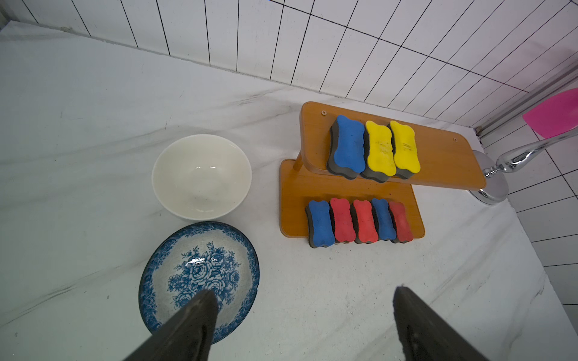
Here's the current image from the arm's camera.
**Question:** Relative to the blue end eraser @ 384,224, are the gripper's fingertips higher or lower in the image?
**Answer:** lower

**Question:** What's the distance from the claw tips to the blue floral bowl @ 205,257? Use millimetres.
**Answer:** 214 millimetres

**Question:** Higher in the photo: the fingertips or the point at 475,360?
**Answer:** the fingertips

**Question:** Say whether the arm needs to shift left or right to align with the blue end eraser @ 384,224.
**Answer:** right

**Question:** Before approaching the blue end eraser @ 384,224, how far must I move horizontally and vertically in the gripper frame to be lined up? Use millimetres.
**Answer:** 147 millimetres right; 133 millimetres down

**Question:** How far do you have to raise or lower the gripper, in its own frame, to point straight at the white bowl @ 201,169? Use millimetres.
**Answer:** 40 millimetres down

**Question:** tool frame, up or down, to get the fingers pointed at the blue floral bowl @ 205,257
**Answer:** down

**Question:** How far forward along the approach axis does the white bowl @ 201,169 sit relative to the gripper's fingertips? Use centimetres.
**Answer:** 23.0 centimetres

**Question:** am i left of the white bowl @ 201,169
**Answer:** no

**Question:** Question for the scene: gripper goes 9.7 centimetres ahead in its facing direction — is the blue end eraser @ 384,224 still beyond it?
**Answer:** yes

